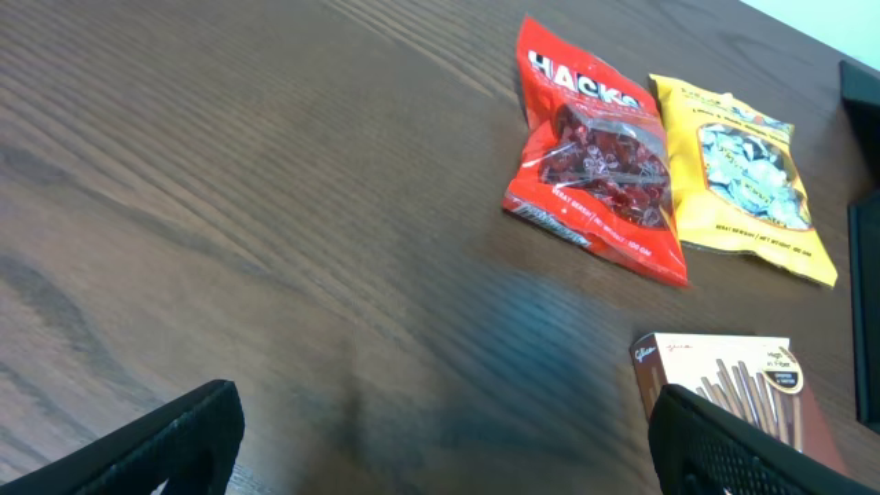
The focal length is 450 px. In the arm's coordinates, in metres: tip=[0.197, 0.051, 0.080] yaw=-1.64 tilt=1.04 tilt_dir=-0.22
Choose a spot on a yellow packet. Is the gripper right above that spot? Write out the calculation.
Yellow packet: pixel (737, 187)
Spot straight below the gripper: (381, 459)
Gap right in the image ≈ 0.199 m
Gap up in the image ≈ 0.153 m
Image right, in the arm's axes = (cos(yaw), sin(yaw)) = (cos(-1.64), sin(-1.64)) = (-0.069, -0.998)
Image up, in the arm's axes = (-sin(yaw), cos(yaw)) = (0.998, -0.069)
Move = gap right × image right + gap up × image up = 0.199 × (-0.069, -0.998) + 0.153 × (0.998, -0.069) = (0.139, -0.209) m
Target = tip + move = (0.197, 0.051) + (0.139, -0.209) = (0.336, -0.158) m
Distance to move = √(0.139² + (-0.209)²) = 0.251 m
Lined up (within 0.02 m)? 0.251 ≥ 0.02, so no
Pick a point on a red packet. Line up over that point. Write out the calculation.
Red packet: pixel (587, 187)
Spot straight below the gripper: (381, 459)
Gap right in the image ≈ 0.091 m
Gap up in the image ≈ 0.126 m
Image right, in the arm's axes = (cos(yaw), sin(yaw)) = (cos(-1.64), sin(-1.64)) = (-0.069, -0.998)
Image up, in the arm's axes = (-sin(yaw), cos(yaw)) = (0.998, -0.069)
Move = gap right × image right + gap up × image up = 0.091 × (-0.069, -0.998) + 0.126 × (0.998, -0.069) = (0.119, -0.100) m
Target = tip + move = (0.197, 0.051) + (0.119, -0.100) = (0.316, -0.049) m
Distance to move = √(0.119² + (-0.100)²) = 0.155 m
Lined up to begin with (within 0.02 m)? 0.155 ≥ 0.02, so no
